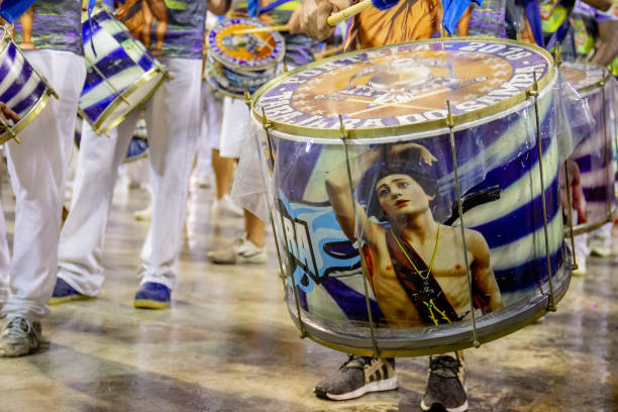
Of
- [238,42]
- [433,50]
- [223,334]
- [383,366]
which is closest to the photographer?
[433,50]

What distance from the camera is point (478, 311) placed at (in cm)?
174

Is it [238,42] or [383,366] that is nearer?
[383,366]

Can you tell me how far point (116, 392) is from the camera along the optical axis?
227cm

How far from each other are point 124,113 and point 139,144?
7.60ft

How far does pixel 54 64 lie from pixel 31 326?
0.89 metres

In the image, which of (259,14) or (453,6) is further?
(259,14)

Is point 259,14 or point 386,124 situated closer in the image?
point 386,124

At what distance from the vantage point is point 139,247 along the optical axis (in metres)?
4.54

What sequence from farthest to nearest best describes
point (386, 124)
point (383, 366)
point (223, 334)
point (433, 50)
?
point (223, 334) → point (383, 366) → point (433, 50) → point (386, 124)

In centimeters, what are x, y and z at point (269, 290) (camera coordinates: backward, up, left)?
(-363, -40, 19)

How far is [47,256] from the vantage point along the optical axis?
8.80 feet

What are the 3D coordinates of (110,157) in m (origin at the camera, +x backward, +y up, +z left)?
(-3.35, 0.21, 0.86)

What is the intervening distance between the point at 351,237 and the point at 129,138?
196 cm

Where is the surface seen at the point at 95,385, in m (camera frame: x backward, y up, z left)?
(-2.32, -0.54, 0.64)

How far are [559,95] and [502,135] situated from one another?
27cm

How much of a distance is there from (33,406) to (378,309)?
1.04m

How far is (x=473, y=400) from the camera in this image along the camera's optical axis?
2.28 m

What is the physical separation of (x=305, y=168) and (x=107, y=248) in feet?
9.63

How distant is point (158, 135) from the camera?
3365 mm

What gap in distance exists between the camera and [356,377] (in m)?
2.34

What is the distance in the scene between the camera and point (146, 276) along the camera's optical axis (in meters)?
3.33

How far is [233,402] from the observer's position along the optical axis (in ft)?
7.29
